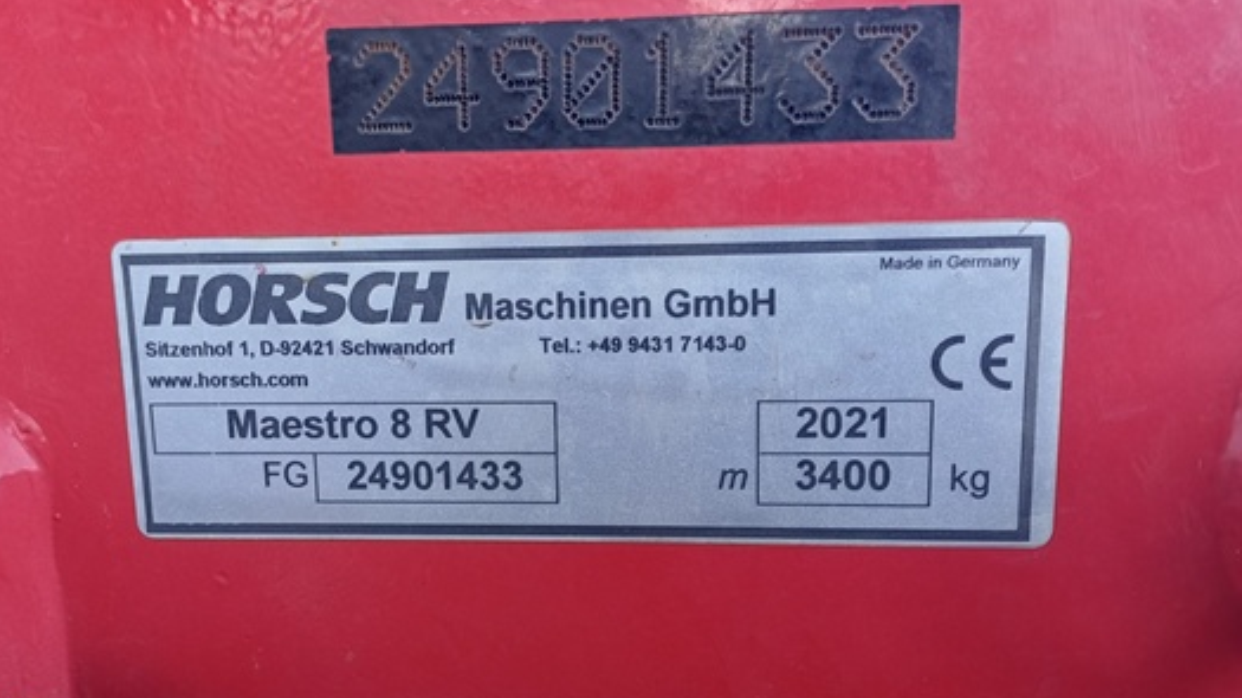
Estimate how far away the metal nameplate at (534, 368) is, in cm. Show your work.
Endpoints: (127, 385), (1058, 385)
Physical span ≈ 13.1 cm
Apparent span = 1058 - 127 = 931 px
Focal length ≈ 1090 px
Depth = focal length × physical span / apparent span = 1090 × 13.1 / 931 = 15.3 cm
